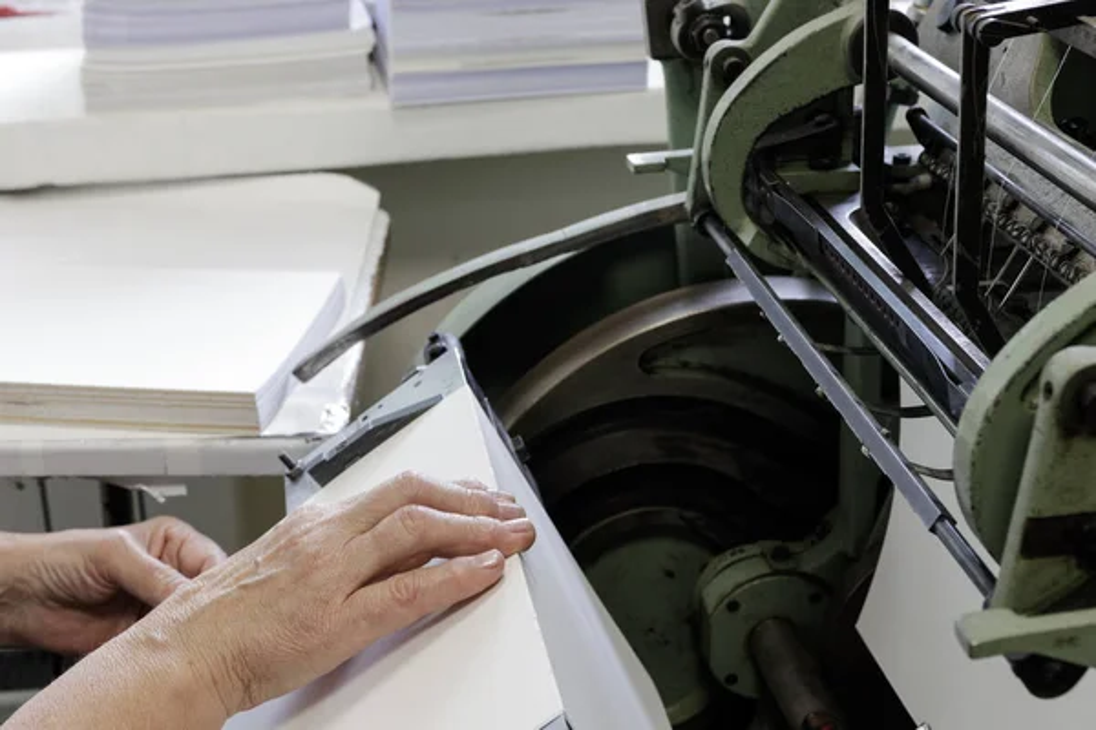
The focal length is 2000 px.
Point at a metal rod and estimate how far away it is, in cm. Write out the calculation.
Pixel: (497, 267)
Endpoints: (293, 373), (684, 194)
Size in the image = sqrt((684 - 293)^2 + (373 - 194)^2) = 430 px
True size: about 42.0 cm
Distance from the camera = focal length * true size / size in the image = 2000 * 42.0 / 430 = 195.3 cm
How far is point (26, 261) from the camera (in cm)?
230.0
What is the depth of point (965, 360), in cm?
134.9
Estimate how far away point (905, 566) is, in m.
1.855
